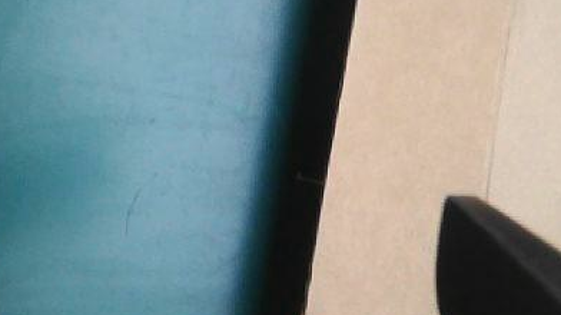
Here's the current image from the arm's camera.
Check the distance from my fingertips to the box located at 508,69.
The gap is 9.3 in.

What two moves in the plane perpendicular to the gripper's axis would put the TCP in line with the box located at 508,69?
Go 5.2 in right and 1.5 in down.

